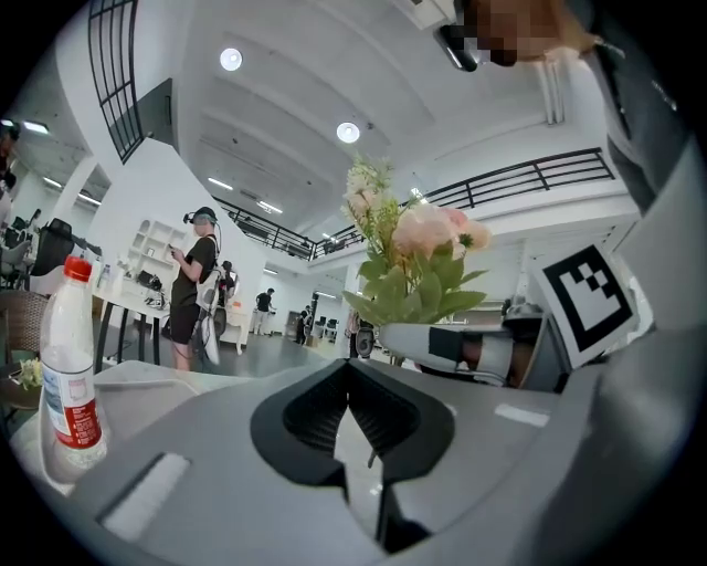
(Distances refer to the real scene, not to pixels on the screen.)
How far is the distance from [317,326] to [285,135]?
26.633 feet

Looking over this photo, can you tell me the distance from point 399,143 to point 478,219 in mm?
3609

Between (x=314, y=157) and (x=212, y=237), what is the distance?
5.302m

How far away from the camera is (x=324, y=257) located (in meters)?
4.677

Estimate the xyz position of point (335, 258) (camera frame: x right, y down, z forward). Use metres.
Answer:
(-0.446, -0.609, 4.323)

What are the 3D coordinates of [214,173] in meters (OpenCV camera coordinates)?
(-5.579, -4.408, 4.905)

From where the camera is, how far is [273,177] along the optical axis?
5.465 meters

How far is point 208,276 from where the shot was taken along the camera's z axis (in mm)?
1016

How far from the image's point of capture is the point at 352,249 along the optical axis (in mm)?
3855

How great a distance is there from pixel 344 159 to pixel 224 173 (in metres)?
4.863

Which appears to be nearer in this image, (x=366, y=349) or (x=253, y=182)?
(x=366, y=349)

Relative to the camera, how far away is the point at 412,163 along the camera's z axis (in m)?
4.029

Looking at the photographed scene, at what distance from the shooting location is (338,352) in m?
3.449

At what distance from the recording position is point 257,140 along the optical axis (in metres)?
4.021

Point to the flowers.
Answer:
(414, 238)

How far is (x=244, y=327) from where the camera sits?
2764 millimetres

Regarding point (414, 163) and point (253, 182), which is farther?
point (253, 182)

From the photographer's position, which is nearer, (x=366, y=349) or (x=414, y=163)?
(x=366, y=349)
